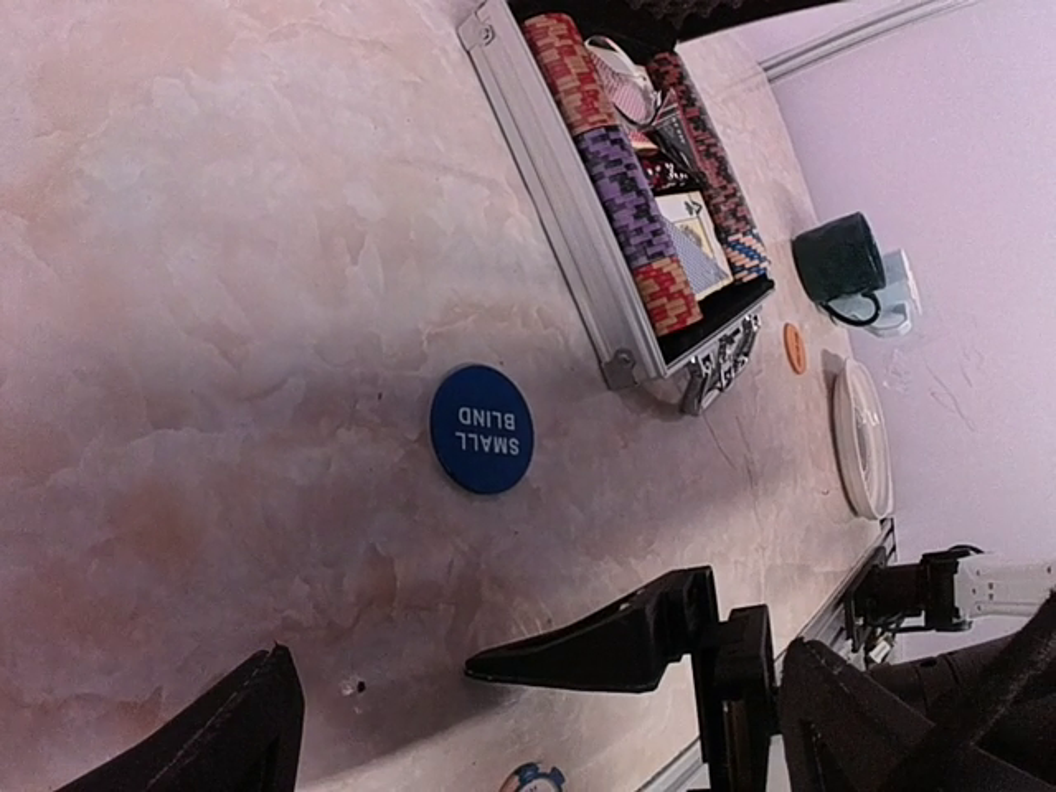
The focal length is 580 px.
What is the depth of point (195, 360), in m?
0.148
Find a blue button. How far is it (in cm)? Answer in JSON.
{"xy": [482, 429], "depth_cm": 21.7}
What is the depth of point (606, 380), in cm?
28.3
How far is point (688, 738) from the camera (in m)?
0.280
